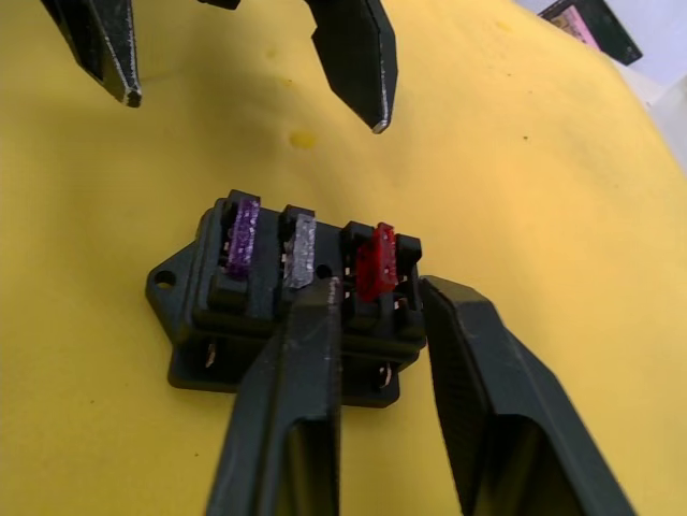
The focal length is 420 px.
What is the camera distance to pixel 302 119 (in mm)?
175

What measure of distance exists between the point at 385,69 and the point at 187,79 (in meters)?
0.08

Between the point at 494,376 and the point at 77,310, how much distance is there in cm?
9.7

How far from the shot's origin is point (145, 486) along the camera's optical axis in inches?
3.51

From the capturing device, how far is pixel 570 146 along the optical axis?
0.884 ft

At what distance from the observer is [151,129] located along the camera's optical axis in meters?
0.14

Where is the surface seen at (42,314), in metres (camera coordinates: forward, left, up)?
(0.098, 0.072, -0.014)

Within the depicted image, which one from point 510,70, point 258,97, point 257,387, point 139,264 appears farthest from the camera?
point 510,70

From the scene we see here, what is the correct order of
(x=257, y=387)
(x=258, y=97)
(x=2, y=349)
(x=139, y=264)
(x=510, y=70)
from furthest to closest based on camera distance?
(x=510, y=70) → (x=258, y=97) → (x=139, y=264) → (x=2, y=349) → (x=257, y=387)

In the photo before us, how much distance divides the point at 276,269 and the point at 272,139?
0.07 meters

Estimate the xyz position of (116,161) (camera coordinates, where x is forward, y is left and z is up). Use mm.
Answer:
(127, 70, 28)

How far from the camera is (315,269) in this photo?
11.8cm

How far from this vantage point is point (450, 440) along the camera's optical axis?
7.6 centimetres

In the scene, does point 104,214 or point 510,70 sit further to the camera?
point 510,70

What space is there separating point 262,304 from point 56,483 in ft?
0.18

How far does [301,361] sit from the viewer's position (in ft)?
0.21

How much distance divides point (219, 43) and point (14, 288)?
12.8 centimetres

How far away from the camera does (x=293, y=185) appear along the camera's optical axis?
0.505ft

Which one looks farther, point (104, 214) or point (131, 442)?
point (104, 214)

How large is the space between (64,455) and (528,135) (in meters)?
0.26

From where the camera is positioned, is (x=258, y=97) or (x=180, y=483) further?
(x=258, y=97)

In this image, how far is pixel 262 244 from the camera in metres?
0.12

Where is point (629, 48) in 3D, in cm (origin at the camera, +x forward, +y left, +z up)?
(82.5, -56.0, 40.6)
